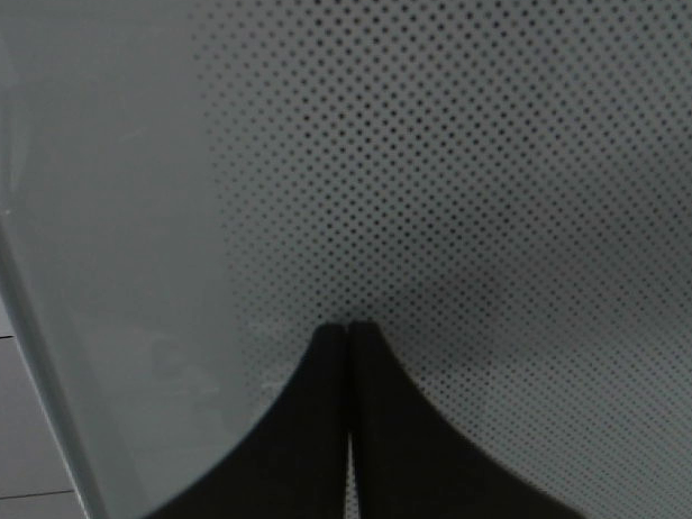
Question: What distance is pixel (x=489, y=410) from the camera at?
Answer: Maybe 5.9 in.

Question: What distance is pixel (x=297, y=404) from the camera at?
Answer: Maybe 3.4 in.

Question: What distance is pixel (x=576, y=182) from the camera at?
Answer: Maybe 4.7 in.

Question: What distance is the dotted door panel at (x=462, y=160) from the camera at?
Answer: Maybe 4.6 in.

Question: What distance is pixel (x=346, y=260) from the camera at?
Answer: Maybe 5.0 in.

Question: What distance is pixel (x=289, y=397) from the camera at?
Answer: Maybe 3.5 in.

